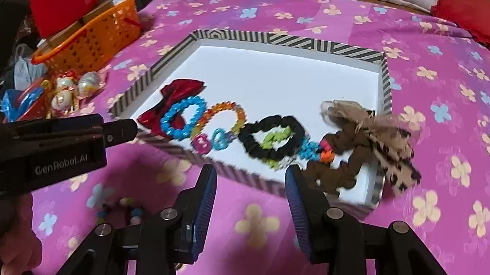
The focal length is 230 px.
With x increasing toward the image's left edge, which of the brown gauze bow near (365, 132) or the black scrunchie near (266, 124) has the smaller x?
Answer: the brown gauze bow
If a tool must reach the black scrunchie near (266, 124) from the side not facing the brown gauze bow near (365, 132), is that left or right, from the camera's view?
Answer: left
